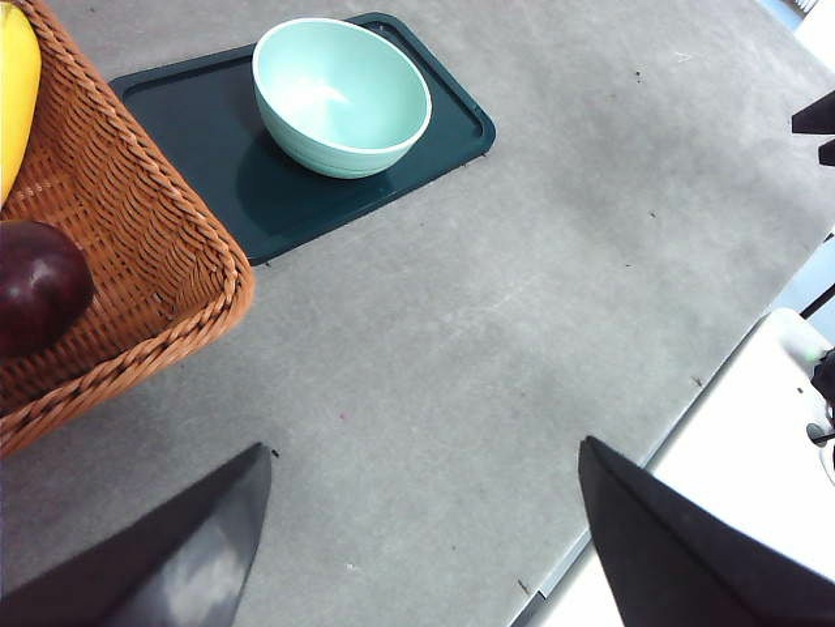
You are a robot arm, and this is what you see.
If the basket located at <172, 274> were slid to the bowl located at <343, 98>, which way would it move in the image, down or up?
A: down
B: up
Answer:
B
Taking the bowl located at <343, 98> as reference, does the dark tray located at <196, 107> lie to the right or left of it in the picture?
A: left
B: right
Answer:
A
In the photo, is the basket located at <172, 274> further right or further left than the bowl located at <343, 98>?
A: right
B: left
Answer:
B
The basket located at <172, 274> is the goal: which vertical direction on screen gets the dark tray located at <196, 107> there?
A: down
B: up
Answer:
A
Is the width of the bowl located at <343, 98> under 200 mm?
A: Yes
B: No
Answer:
A
